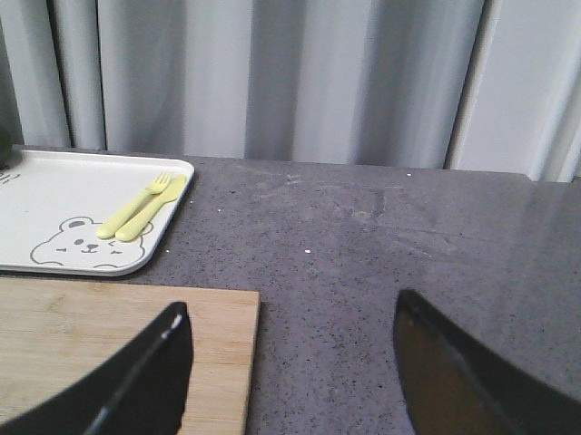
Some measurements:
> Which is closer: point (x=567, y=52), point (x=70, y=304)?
Point (x=70, y=304) is closest.
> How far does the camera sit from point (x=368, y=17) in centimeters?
About 61.8cm.
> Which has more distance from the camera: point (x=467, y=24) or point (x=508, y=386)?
Point (x=467, y=24), it's more distant.
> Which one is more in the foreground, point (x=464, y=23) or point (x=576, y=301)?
Point (x=576, y=301).
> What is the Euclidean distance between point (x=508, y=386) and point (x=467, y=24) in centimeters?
Around 65.5cm, point to point.
